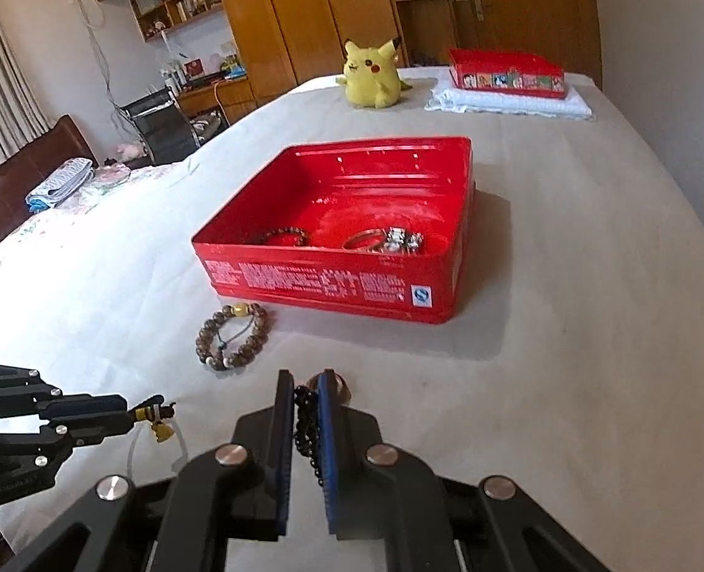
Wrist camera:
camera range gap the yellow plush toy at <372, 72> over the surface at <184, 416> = 44.4 cm.
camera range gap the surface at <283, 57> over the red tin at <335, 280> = 181.9 cm.
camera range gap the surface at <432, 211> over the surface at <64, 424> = 26.1 cm.
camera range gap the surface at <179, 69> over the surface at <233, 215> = 240.3 cm.
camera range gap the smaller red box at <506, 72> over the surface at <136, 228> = 9.6 cm.
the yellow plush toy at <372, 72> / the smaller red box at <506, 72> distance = 28.3 cm.
